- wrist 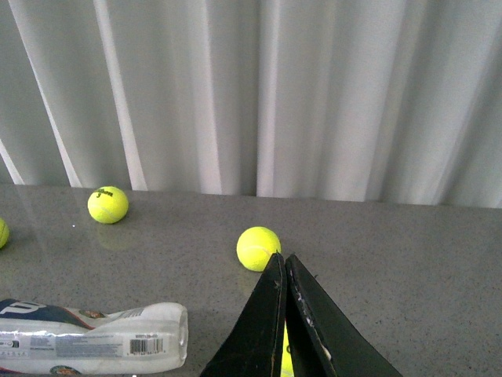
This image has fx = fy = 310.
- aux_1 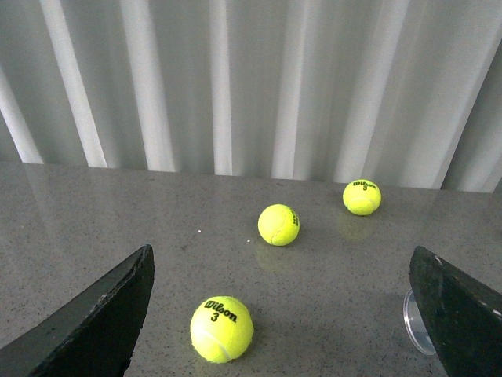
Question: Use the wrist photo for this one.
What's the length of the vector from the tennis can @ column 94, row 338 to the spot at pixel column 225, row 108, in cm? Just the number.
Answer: 42.6

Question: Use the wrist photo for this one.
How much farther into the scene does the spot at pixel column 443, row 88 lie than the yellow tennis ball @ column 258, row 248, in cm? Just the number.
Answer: 9.6

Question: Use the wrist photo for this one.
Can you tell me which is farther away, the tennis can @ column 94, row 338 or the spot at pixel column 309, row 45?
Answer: spot at pixel column 309, row 45

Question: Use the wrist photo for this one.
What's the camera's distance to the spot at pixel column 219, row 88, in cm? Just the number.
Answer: 56.0

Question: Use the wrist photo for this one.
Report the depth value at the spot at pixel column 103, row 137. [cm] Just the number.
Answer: 67.7

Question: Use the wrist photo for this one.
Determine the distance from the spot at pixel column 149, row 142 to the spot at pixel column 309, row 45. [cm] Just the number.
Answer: 35.9

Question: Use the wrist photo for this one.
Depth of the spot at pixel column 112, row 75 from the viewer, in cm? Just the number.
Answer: 55.4

